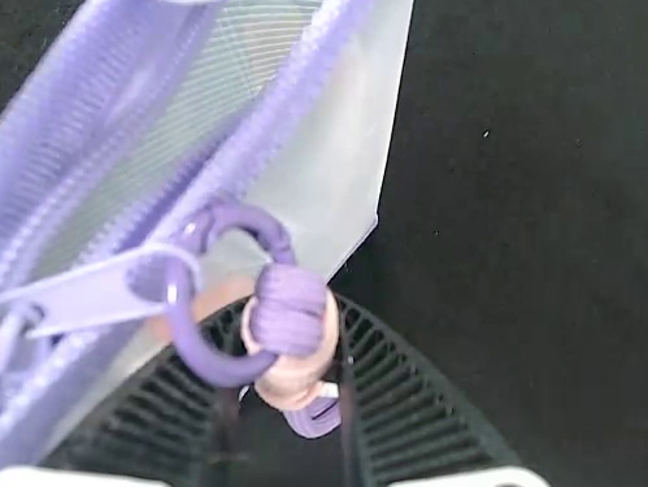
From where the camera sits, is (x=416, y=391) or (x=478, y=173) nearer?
(x=416, y=391)

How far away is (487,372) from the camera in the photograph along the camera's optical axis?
0.307m

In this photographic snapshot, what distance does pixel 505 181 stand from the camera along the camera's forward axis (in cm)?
32.3

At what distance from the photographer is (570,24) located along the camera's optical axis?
0.341m

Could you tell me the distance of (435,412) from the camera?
0.095 meters

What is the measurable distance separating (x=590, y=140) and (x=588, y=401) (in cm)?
14.6

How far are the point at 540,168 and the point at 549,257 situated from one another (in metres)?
0.051

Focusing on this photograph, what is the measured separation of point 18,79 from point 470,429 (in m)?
0.285

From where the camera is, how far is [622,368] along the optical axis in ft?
1.042

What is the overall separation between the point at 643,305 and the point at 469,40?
7.04 inches

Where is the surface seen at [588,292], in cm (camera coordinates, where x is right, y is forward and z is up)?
(14.6, 32.1, -2.7)

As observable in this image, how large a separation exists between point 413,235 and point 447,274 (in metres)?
0.028

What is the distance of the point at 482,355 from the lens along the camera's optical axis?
308 millimetres

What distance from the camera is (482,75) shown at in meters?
0.329

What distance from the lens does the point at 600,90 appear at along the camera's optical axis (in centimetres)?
33.8

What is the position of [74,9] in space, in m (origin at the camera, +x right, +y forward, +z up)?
(-0.126, 0.299, 0.119)

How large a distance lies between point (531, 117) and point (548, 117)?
1.0 centimetres

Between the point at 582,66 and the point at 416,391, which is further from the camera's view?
the point at 582,66

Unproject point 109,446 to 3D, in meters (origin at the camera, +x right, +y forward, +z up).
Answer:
(-0.031, 0.088, -0.029)

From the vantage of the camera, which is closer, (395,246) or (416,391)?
(416,391)

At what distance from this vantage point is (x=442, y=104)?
1.061 feet
